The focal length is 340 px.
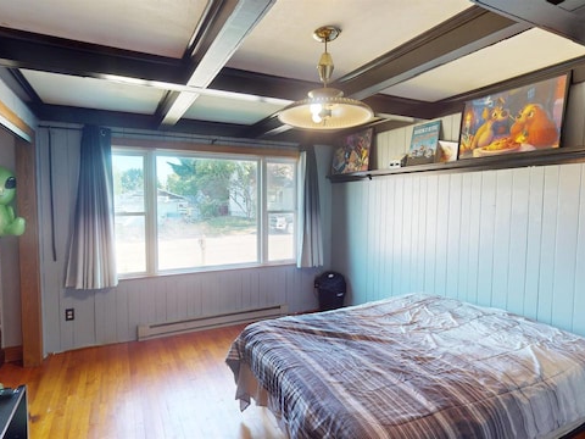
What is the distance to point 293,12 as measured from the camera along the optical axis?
155 cm

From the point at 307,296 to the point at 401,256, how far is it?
141cm

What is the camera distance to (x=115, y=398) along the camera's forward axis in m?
2.42

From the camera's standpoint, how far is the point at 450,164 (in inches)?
116

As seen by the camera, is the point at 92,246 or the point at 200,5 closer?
the point at 200,5

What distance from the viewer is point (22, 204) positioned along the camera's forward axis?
9.10 ft

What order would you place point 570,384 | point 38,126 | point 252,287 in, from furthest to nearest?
point 252,287
point 38,126
point 570,384

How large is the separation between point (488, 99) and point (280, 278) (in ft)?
9.03

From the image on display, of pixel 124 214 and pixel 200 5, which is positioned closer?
pixel 200 5

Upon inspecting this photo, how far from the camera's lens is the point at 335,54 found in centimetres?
199

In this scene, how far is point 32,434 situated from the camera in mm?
1986

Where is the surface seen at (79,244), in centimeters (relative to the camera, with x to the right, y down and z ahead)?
(-198, 23, 299)

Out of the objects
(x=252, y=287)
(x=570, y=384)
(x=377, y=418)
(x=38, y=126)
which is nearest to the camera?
(x=377, y=418)

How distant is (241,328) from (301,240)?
1243mm

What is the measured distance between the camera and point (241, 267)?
3.96 metres

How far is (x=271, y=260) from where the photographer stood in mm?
4187

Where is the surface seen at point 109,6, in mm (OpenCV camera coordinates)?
(-802, -926, 1417)

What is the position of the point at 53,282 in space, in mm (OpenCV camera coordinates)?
(-2277, 597, 3041)

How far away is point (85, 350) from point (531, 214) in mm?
3949

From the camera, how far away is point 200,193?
373 cm

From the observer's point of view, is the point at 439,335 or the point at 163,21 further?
the point at 439,335

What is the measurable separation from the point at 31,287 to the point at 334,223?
131 inches

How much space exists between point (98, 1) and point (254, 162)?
2.69 metres
